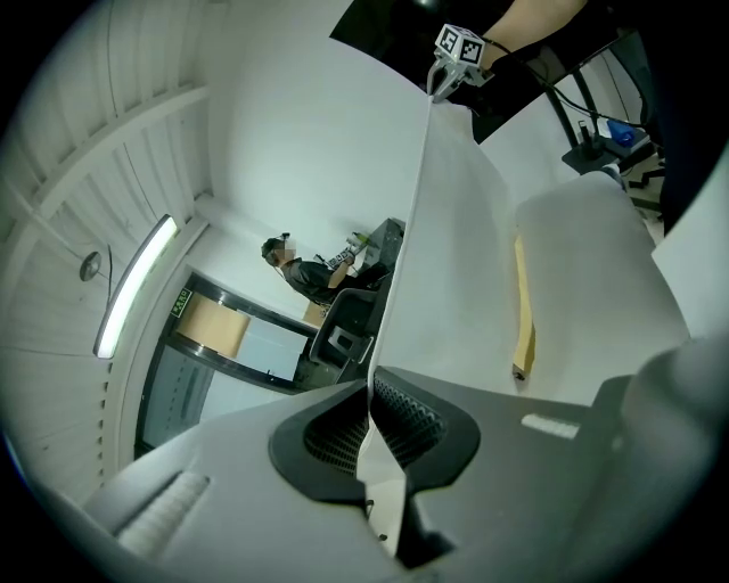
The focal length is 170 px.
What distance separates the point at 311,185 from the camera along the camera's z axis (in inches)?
51.52

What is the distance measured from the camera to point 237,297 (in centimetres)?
199.2

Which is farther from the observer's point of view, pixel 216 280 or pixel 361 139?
pixel 216 280

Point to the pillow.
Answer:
(591, 246)

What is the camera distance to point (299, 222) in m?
1.716

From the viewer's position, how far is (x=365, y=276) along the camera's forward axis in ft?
4.653

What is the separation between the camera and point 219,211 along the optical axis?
158.8cm

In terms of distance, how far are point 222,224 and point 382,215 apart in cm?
196.4

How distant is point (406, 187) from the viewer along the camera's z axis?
1172 millimetres

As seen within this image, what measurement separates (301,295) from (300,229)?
0.856 metres

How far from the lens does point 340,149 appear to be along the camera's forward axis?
1.014m

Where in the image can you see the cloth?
(456,263)

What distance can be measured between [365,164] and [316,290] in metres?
1.024

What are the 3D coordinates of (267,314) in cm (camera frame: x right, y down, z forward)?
(-137.4, 39.4, 215.7)

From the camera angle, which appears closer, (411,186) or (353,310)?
(353,310)

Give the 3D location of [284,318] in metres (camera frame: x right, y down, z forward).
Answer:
(-1.163, 0.450, 2.258)

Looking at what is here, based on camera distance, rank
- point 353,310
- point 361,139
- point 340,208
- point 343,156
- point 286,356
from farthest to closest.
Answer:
point 286,356 > point 340,208 > point 343,156 > point 361,139 > point 353,310

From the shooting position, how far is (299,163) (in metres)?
1.141

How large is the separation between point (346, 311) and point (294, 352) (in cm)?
207.3
